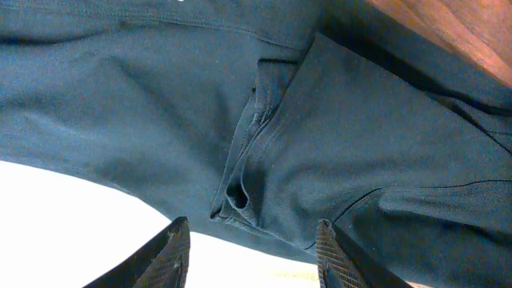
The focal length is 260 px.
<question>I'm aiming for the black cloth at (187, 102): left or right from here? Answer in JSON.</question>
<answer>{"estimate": "left"}</answer>
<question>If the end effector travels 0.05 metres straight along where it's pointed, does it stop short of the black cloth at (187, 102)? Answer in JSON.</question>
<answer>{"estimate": true}</answer>
